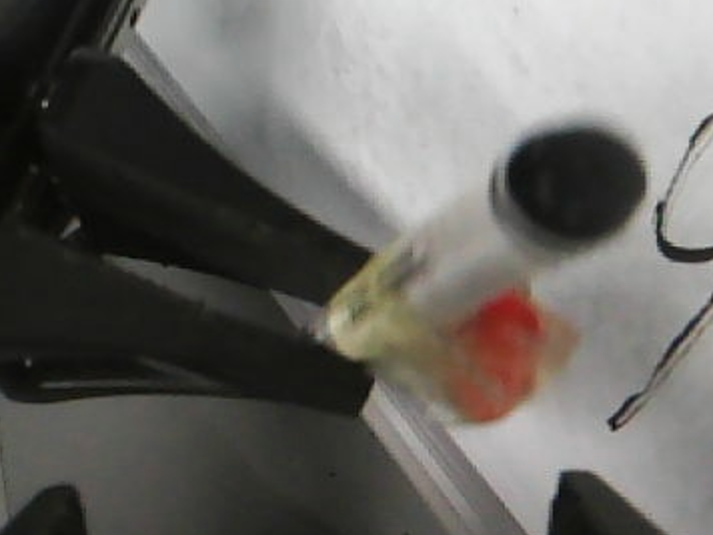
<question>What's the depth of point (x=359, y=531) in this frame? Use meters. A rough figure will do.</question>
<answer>approximately 1.17 m</answer>
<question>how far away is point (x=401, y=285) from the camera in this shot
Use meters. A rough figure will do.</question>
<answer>approximately 0.15 m</answer>
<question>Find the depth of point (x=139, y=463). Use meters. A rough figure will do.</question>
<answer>approximately 1.26 m</answer>
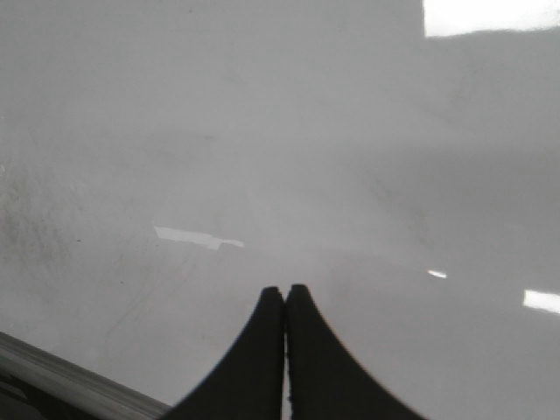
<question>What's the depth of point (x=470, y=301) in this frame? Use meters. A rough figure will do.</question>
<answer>approximately 0.17 m</answer>
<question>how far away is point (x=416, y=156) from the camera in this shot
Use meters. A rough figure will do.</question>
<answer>approximately 0.18 m</answer>
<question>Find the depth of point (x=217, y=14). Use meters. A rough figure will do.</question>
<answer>approximately 0.23 m</answer>
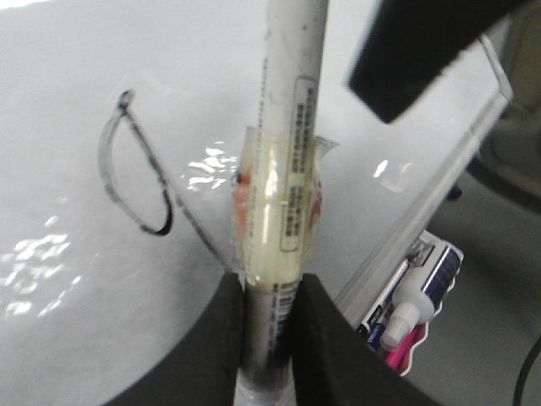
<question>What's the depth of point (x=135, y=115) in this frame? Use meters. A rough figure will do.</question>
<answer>approximately 0.17 m</answer>
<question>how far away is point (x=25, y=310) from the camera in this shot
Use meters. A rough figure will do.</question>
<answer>approximately 0.13 m</answer>
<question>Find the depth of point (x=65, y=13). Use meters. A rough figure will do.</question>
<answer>approximately 0.16 m</answer>
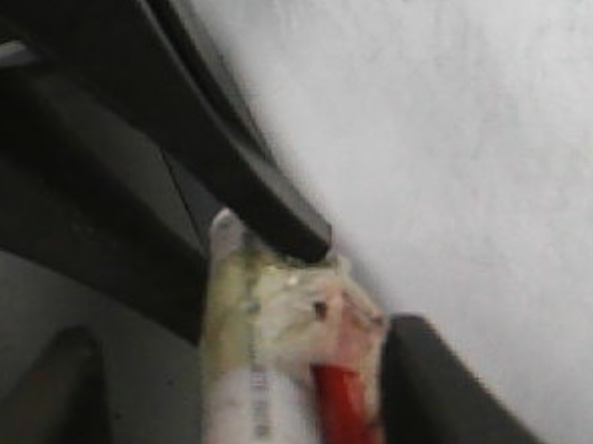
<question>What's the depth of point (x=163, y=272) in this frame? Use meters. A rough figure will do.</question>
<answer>approximately 0.17 m</answer>
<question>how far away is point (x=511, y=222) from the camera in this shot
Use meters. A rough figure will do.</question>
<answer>approximately 0.22 m</answer>
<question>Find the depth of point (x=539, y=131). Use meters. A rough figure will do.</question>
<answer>approximately 0.21 m</answer>
